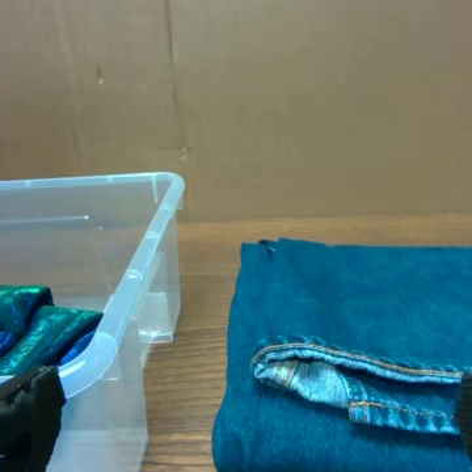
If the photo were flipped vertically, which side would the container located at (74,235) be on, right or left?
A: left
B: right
A
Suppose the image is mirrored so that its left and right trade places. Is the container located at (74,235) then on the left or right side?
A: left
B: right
B
